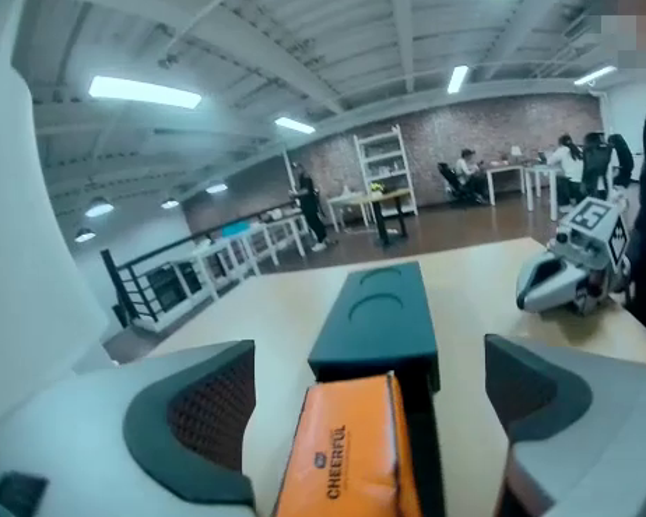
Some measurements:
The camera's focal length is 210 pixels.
Work out how far the spot at x=292, y=415 is from the camera's viewpoint.
=> 245 millimeters
How much deeper does the spot at x=304, y=74 sit in the image than the spot at x=481, y=422?
=> 2123 millimeters
Could you check which is nearer to the camera, the spot at x=376, y=109 or the spot at x=498, y=299?
=> the spot at x=498, y=299
Give the 3D distance separating the spot at x=292, y=415 and the spot at x=288, y=394.
=> 35 millimeters
hey which is further back, the spot at x=288, y=394 or the spot at x=407, y=111
=> the spot at x=407, y=111
